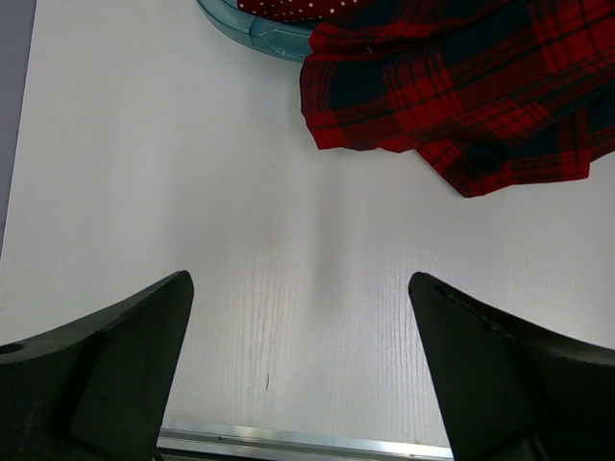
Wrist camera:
- teal basket pixel: (x=255, y=33)
- the white table @ (x=144, y=144) range from camera: 37 centimetres
- red plaid garment position in the image: (x=462, y=86)
- distance camera to the point at (x=479, y=47): 19 centimetres
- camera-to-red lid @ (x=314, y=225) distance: not visible
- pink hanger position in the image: no pink hanger in this image
